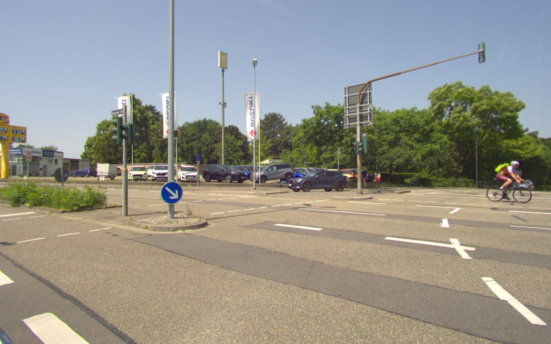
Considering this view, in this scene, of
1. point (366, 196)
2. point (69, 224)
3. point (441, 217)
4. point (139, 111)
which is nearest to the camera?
point (69, 224)

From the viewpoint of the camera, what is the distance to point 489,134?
58.8m

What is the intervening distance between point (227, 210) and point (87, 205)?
522cm

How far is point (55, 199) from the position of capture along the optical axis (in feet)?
38.3

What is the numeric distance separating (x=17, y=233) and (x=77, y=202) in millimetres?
4028

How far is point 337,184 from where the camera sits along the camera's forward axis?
943 inches

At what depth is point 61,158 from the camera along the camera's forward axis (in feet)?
198

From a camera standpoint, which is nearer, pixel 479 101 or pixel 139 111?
pixel 479 101

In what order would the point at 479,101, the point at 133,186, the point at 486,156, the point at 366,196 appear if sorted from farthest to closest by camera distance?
1. the point at 486,156
2. the point at 479,101
3. the point at 133,186
4. the point at 366,196

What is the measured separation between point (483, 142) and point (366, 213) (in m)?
55.4

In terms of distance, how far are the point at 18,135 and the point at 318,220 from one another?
47.0 meters

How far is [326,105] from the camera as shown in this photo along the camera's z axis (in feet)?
102

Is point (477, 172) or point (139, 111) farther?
point (139, 111)

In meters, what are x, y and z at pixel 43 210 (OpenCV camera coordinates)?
(-8.54, 1.38, 11.81)

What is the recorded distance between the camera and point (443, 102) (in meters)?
54.9

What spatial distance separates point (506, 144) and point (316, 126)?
48599 mm

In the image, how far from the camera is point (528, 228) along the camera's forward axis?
8244 mm

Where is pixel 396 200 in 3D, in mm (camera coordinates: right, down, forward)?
(5620, 1278, 15860)

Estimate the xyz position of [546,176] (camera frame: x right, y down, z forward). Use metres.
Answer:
(64.71, 1.09, 83.63)

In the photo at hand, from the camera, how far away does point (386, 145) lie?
3438 centimetres

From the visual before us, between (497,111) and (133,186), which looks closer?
(133,186)

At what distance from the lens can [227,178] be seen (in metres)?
29.7

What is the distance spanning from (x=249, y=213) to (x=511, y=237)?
6917 mm
